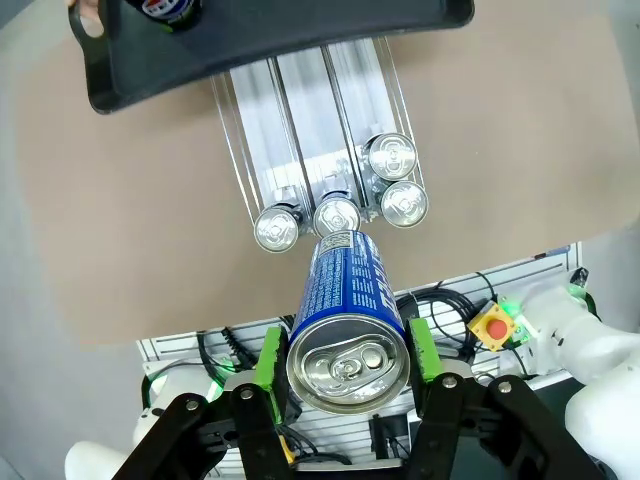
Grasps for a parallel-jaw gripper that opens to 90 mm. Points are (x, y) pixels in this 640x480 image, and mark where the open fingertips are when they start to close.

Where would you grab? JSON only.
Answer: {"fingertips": [[259, 204], [302, 245]]}

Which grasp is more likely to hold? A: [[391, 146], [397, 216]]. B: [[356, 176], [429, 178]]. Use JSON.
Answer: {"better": "B", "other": "too_narrow"}

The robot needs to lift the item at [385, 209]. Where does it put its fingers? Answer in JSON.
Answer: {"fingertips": [[368, 185], [421, 173]]}

